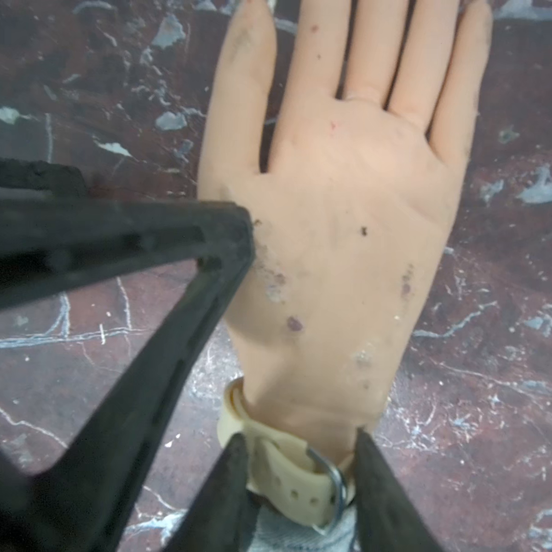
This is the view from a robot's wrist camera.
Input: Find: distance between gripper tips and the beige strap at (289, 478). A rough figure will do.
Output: 1 centimeter
